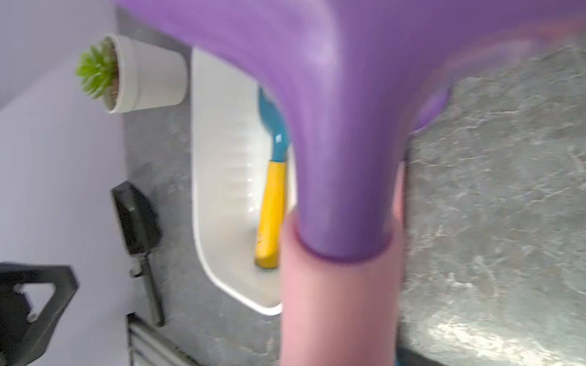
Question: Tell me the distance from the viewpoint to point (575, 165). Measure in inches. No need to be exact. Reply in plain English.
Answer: Measured from the camera, point (575, 165) is 9 inches away.

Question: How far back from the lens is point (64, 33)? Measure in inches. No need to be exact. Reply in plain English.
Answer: Looking through the camera, point (64, 33) is about 28 inches away.

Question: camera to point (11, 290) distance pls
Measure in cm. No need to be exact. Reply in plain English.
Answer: Point (11, 290) has a depth from the camera of 28 centimetres.

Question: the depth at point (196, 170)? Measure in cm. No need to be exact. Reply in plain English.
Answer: From the lens, point (196, 170) is about 42 centimetres away.

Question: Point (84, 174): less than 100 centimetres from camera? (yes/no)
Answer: Yes

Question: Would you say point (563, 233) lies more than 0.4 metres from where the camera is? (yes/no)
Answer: No

